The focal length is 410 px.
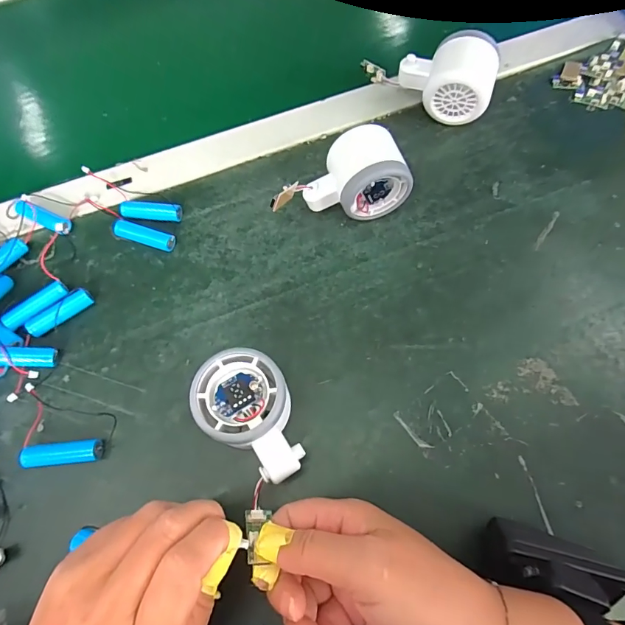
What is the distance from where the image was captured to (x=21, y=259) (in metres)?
0.350

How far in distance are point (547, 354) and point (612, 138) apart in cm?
23.1

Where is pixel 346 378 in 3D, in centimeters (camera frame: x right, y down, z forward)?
(2.6, 4.9, 31.0)

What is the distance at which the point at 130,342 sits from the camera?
12.80 inches

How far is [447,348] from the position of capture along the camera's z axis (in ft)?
1.027

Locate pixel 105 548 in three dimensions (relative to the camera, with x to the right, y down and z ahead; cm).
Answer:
(-9.8, 11.2, 19.5)

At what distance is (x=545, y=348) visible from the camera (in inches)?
12.27

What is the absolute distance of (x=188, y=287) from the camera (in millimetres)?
341

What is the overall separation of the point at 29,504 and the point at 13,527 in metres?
0.016

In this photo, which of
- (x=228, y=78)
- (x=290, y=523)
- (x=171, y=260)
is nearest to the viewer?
(x=290, y=523)

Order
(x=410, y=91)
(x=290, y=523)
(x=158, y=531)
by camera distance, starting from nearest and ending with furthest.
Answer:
(x=158, y=531) < (x=290, y=523) < (x=410, y=91)

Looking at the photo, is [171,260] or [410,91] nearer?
[171,260]

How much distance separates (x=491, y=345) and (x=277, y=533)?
20.3 cm

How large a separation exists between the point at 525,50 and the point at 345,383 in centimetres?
39.0

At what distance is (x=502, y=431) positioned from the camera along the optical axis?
289 mm

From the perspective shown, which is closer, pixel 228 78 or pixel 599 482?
pixel 599 482

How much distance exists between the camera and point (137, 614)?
0.572ft

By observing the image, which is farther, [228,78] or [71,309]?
[228,78]

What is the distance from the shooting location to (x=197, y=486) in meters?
0.280

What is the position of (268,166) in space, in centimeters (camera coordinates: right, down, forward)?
(-4.1, -13.6, 38.5)

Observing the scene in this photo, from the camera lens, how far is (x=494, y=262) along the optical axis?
0.341 meters

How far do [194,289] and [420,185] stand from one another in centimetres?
21.8

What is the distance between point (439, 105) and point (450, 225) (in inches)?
4.57
